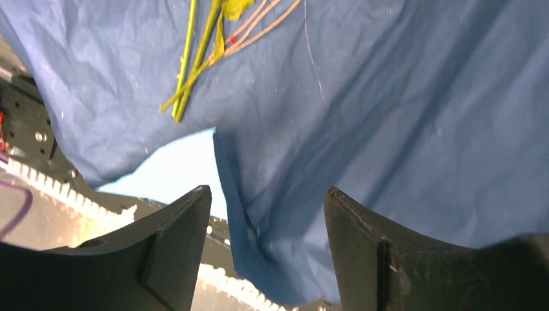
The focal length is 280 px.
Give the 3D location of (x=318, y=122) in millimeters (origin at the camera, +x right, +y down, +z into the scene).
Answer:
(46, -35, 275)

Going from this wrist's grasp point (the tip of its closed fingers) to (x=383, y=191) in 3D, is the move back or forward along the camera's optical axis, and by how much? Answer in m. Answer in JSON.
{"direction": "forward", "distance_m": 0.025}

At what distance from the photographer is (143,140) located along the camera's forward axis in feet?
1.02

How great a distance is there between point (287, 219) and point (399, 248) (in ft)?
0.61

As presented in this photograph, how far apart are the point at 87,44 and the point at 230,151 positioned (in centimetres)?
18.5

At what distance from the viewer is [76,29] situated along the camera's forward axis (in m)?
0.28

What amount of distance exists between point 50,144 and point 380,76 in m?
0.36

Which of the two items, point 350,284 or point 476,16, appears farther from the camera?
point 476,16

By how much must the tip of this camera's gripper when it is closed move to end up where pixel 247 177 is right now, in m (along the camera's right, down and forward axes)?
(-0.023, 0.003, 0.159)

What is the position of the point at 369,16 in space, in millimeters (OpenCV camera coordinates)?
(85, -123, 241)

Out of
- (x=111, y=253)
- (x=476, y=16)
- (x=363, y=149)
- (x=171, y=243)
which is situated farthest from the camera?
(x=363, y=149)

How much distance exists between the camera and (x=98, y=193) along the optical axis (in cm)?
34.3

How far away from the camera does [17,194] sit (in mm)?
366

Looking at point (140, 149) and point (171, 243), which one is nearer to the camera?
point (171, 243)

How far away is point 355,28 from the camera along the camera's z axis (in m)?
0.25

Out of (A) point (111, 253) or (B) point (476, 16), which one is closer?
(A) point (111, 253)

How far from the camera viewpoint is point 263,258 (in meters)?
0.28

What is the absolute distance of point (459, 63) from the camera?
0.15 m

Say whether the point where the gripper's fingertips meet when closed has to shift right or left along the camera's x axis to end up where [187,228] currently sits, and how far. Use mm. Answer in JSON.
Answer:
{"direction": "left", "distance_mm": 30}

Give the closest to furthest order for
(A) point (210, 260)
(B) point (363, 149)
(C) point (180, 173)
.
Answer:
(B) point (363, 149)
(C) point (180, 173)
(A) point (210, 260)

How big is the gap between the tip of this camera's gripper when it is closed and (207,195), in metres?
0.03

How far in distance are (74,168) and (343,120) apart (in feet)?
1.04

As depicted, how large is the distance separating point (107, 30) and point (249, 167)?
20.0 centimetres

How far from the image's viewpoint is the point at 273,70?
0.878 ft

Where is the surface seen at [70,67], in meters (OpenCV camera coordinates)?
(-0.212, -0.096, 0.293)

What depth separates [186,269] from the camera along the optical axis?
0.352 feet

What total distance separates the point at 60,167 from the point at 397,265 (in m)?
0.40
